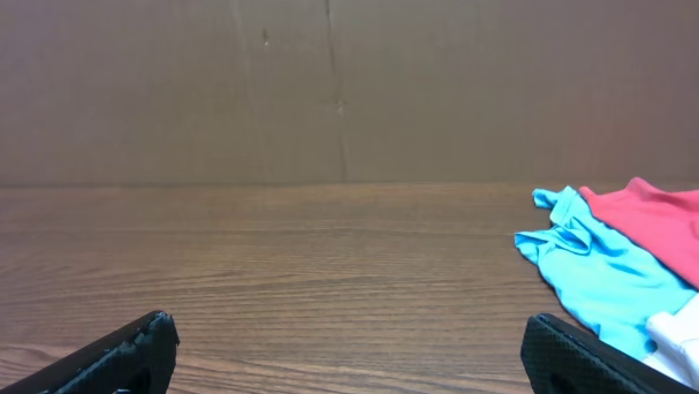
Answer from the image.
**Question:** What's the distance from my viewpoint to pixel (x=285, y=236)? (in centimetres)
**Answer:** 50.4 cm

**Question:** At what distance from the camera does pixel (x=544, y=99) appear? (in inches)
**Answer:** 21.3 in

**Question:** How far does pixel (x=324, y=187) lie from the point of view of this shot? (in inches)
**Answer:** 25.3 in

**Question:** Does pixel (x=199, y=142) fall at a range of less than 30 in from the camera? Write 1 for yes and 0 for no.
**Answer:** 1

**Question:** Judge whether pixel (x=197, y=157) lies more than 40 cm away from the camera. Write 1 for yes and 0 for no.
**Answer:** 1

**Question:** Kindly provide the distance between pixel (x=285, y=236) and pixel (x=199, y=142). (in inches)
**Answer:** 10.9 in

